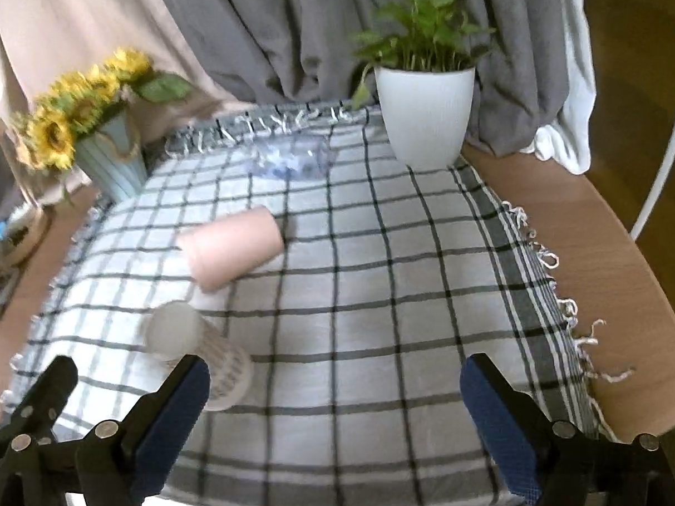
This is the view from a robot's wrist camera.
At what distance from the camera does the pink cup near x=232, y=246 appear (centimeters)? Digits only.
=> 34.6
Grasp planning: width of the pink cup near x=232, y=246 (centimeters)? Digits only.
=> 6.4
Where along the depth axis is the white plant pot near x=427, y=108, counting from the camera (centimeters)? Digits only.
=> 38.9
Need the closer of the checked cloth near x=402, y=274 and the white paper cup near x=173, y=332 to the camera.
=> white paper cup
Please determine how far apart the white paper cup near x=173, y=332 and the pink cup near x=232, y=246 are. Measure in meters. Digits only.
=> 0.132
